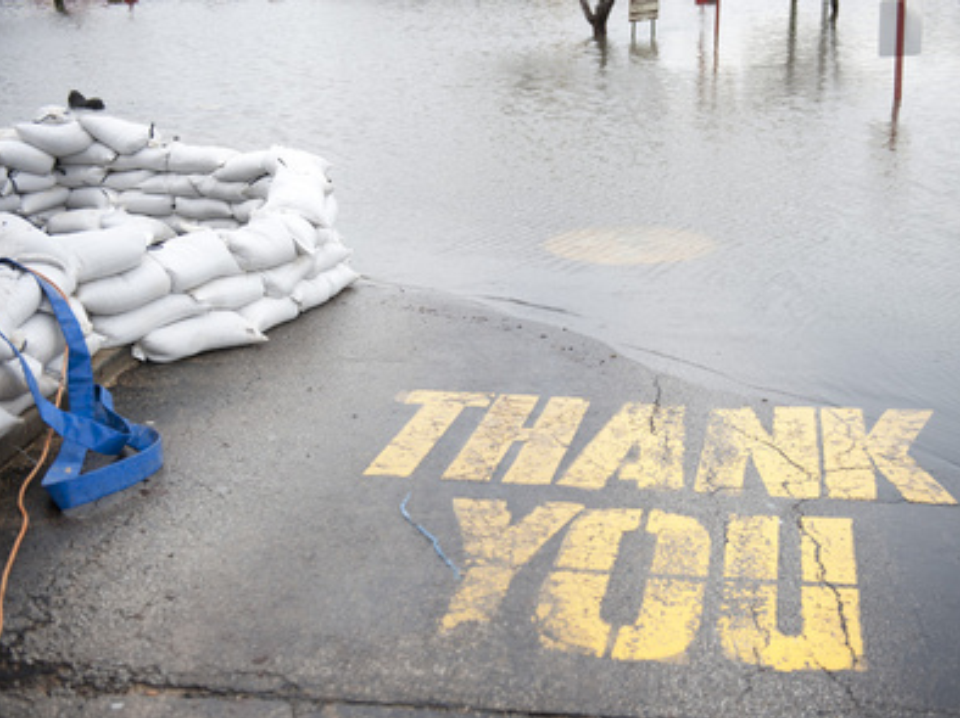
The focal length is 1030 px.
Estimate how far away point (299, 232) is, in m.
6.570
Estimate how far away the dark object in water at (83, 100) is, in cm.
809.0
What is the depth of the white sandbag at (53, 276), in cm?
520.7
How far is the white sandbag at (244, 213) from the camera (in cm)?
794.9
